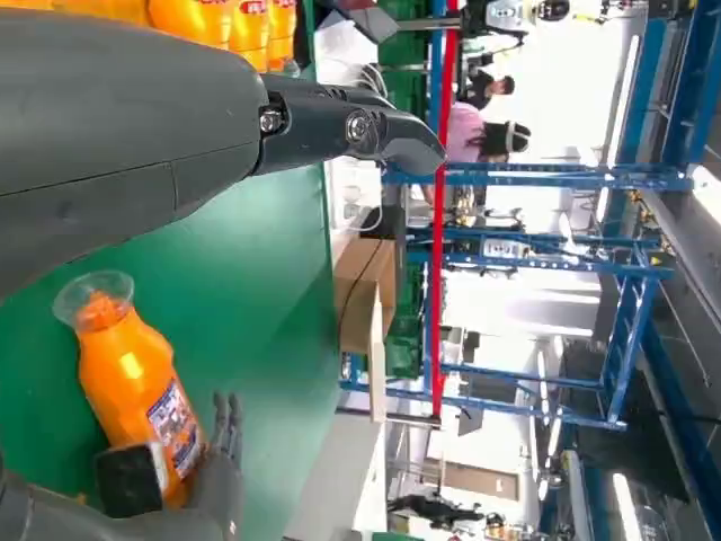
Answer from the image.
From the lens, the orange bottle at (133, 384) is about 15.3 in away.
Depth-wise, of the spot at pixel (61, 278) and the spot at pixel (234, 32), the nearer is the spot at pixel (61, 278).
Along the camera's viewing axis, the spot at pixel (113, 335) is 14.8 in out.
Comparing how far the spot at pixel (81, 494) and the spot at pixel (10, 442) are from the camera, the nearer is the spot at pixel (10, 442).
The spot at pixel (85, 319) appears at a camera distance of 14.3 in.
